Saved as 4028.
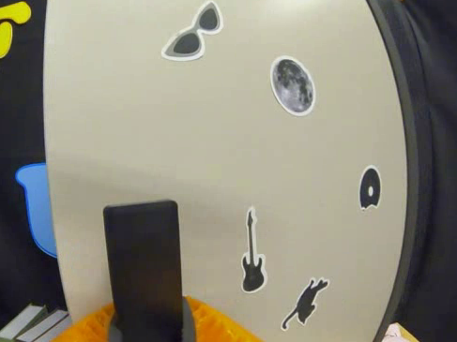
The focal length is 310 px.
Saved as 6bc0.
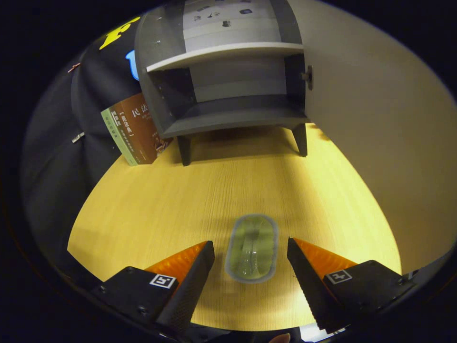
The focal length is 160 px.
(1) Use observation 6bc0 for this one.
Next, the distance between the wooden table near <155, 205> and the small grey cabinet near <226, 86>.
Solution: I'd say 51.8 centimetres.
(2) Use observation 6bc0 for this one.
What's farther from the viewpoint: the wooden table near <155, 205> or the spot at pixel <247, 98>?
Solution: The spot at pixel <247, 98>, it's more distant.
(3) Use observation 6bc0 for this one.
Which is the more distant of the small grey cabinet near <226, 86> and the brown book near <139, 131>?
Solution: The small grey cabinet sits farther back.
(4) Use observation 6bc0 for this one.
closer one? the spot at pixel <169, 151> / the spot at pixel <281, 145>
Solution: That would be the spot at pixel <281, 145>.
